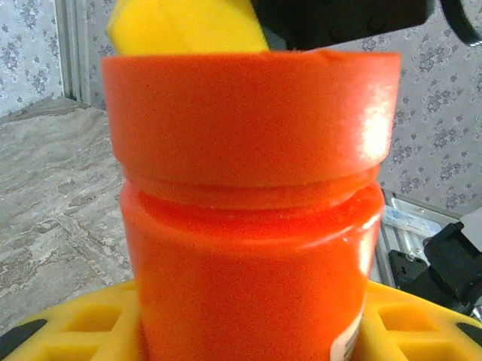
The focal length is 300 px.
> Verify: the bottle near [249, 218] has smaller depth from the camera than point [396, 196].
Yes
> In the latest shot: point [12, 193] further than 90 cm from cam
No
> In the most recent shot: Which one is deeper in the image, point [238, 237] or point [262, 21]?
Point [262, 21]
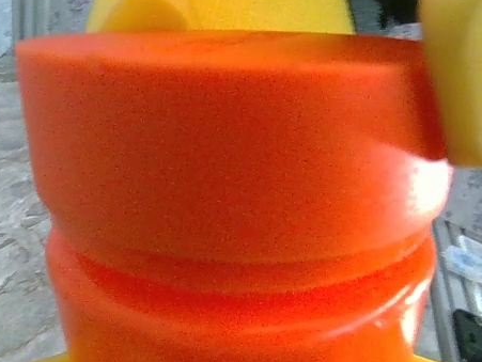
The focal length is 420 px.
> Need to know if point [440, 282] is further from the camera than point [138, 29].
Yes
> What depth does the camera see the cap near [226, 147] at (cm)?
3.8 cm
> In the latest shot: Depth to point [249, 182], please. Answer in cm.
3.9 cm
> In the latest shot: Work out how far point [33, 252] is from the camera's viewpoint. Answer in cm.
39.9 cm
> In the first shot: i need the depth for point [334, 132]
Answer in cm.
3.9 cm
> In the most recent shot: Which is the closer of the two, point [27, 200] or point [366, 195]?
Point [366, 195]
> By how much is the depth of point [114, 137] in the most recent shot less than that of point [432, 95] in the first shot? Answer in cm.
53.4 cm
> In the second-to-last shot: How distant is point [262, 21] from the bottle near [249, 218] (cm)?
9.9 cm
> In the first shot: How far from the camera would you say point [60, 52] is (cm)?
63.6 cm
